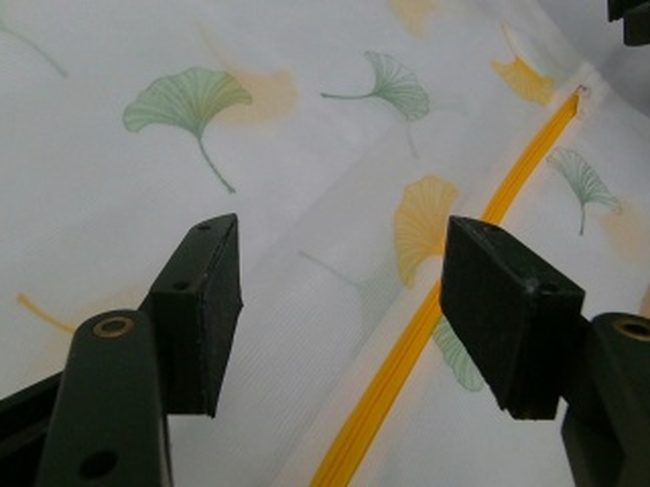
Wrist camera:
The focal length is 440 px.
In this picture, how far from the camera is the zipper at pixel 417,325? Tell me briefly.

Close to 7.4 in.

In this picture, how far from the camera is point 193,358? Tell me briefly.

Close to 3.0 in.

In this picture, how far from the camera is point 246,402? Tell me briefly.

Close to 6.1 in.

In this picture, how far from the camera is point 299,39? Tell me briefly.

Close to 8.9 in.

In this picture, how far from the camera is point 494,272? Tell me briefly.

Close to 3.3 in.

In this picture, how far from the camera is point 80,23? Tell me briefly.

Close to 7.2 in.

